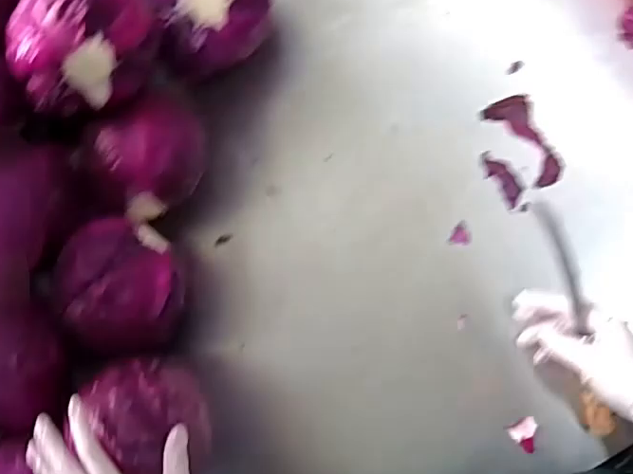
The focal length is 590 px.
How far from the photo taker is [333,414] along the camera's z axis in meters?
0.484

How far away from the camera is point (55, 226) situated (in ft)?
1.575

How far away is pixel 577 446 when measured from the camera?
43.2cm

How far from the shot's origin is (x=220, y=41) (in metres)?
0.471

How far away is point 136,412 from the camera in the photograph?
0.403 metres

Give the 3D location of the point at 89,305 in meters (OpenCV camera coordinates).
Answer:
(-0.178, 0.048, 0.428)

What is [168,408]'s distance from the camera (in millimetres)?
417

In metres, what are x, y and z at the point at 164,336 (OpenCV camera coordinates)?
(-0.129, 0.080, 0.475)

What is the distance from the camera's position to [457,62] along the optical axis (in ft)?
1.693

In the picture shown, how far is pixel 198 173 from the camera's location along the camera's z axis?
19.95 inches

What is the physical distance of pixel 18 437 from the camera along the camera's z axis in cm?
42.0
